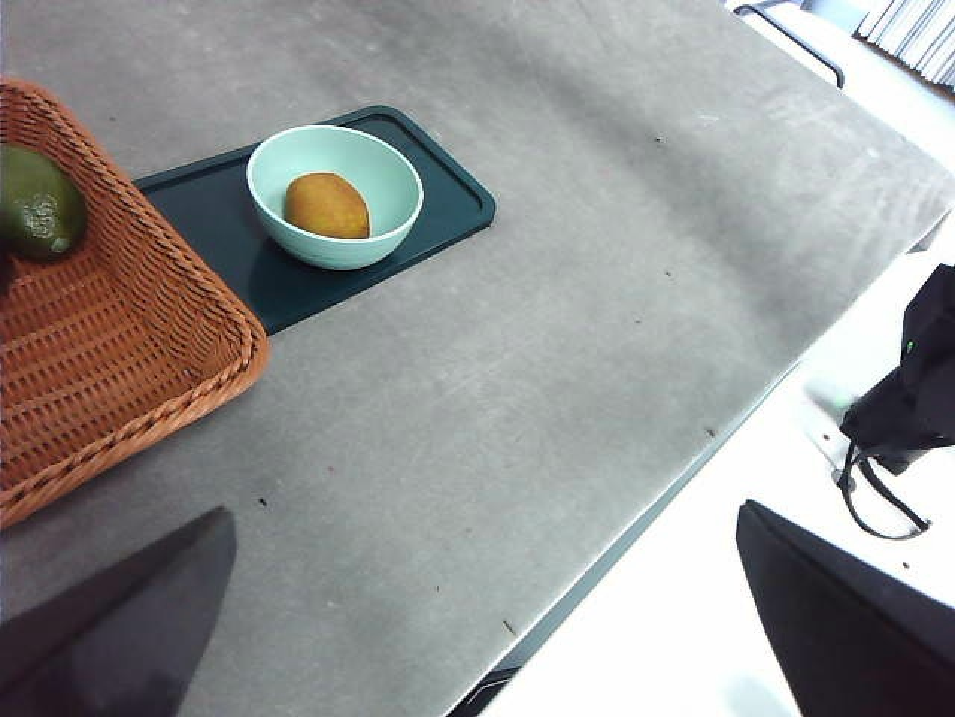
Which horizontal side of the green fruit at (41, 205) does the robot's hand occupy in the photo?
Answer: right
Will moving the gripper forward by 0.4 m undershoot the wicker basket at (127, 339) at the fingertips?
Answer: no
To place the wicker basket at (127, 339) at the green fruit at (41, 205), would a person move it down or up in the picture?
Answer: up
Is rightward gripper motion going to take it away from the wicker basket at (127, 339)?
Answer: yes
